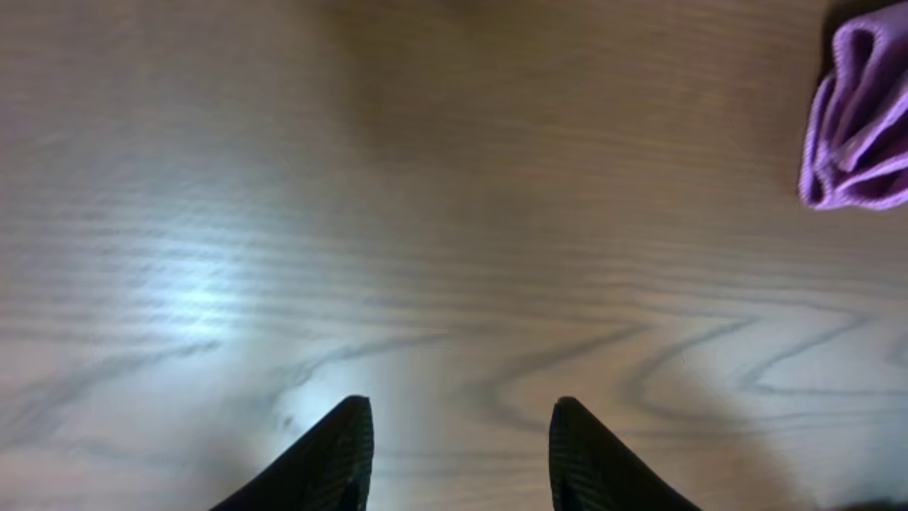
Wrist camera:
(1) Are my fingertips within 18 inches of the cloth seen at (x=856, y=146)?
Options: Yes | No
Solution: Yes
